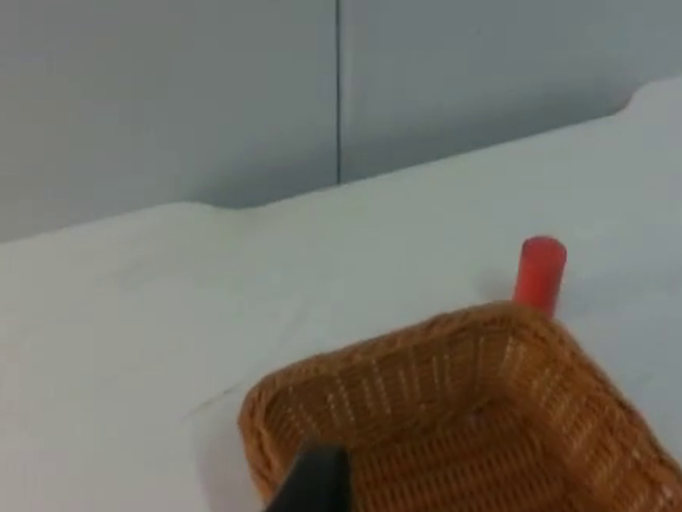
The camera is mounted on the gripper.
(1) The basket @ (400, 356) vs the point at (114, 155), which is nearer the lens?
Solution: The basket @ (400, 356), by the look of it.
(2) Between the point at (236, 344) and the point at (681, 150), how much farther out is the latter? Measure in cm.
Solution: by 16.0 cm
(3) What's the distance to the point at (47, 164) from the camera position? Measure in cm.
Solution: 70.4 cm.
